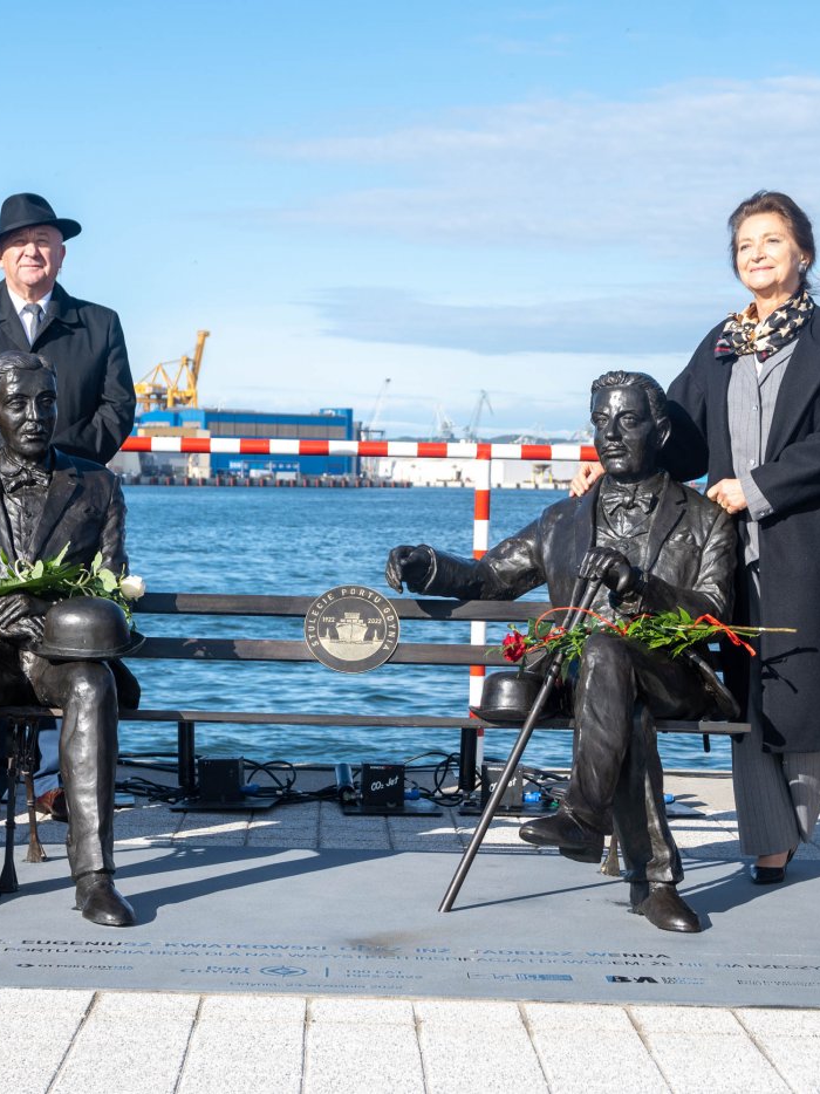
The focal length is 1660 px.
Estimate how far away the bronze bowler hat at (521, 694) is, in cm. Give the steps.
Endpoints: (472, 710), (568, 710)
Real size: about 26.4 cm
Size in the image = 568 - 472 = 96 px
Depth = focal length * real size / size in the image = 1660 * 26.4 / 96 = 456.5 cm
